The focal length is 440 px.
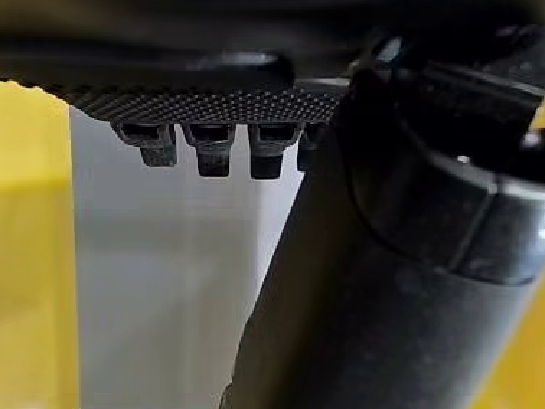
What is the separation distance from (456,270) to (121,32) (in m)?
0.050

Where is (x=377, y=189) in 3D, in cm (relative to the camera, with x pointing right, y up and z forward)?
(1.3, 0.2, 5.6)

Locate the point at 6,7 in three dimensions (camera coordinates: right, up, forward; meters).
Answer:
(-0.030, 0.022, 0.048)

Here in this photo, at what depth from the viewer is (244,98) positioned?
3.05 inches

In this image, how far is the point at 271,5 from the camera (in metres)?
0.045

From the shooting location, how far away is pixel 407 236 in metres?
0.055

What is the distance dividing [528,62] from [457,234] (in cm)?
2.1

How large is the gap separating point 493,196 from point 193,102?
0.059 m

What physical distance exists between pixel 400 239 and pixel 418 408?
0.028 meters

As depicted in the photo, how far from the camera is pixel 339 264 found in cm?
6.1

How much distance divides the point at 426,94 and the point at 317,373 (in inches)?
1.71

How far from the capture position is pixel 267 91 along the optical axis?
67 mm

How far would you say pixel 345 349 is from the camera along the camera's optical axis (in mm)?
64

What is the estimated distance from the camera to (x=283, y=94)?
0.074 m

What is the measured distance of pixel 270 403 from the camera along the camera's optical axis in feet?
0.253

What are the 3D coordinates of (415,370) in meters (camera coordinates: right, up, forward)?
(0.020, -0.023, 0.062)

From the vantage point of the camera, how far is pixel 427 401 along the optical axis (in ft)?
0.213
